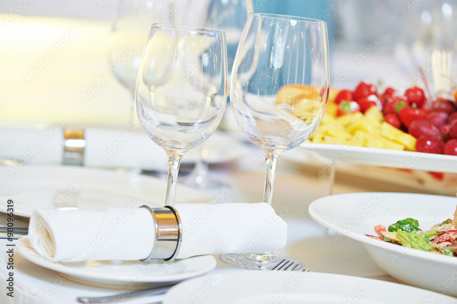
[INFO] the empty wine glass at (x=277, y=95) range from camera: 0.66 metres
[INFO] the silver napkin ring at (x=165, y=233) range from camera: 0.58 metres
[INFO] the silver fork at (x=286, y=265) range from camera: 0.64 metres
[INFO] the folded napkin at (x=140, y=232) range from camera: 0.57 metres
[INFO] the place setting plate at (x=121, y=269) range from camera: 0.57 metres
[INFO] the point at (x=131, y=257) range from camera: 0.57 metres
